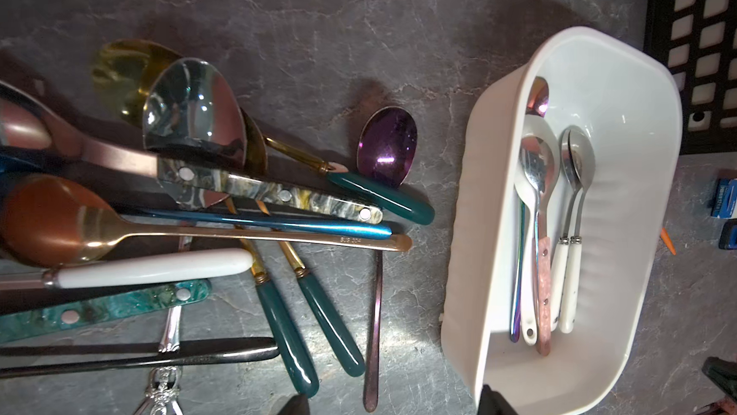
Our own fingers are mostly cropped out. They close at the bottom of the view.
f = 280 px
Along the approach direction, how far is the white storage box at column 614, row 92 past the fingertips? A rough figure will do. About 18 cm.
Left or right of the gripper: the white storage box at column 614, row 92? Right.
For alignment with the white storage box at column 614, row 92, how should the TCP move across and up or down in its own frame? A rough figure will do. Right: 17 cm and up: 9 cm.
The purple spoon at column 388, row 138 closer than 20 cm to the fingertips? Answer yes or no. Yes.
